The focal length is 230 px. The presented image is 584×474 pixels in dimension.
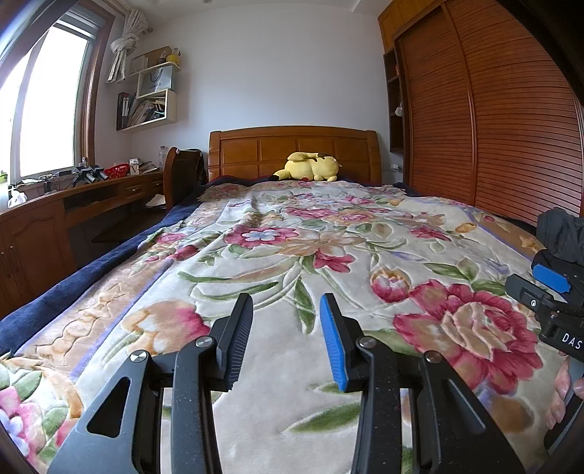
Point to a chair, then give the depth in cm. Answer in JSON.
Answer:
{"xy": [183, 175], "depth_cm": 115.8}

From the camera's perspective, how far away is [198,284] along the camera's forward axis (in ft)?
1.24

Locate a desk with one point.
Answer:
(73, 204)

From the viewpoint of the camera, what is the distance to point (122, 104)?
1.25m

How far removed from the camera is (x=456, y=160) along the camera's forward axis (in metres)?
0.95

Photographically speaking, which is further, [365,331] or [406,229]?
[406,229]

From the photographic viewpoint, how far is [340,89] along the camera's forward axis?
1587mm

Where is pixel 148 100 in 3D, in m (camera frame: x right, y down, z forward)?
(-1.143, -1.207, 1.336)

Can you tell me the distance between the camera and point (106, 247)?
3.100 ft

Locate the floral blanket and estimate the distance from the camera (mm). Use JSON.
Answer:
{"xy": [292, 241], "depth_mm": 583}

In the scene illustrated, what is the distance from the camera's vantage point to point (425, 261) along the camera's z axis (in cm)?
43.2

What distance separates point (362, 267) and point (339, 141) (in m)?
1.59

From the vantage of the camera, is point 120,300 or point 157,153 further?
point 157,153

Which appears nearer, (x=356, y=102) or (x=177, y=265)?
(x=177, y=265)

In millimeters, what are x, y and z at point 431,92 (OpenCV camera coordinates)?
(988, -1022, 1004)

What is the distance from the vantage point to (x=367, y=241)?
0.57 m

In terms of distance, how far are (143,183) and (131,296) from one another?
135.4cm

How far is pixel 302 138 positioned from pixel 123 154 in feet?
5.16

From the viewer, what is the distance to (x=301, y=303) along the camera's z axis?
1.076 ft

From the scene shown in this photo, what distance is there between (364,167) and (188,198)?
55.27 inches
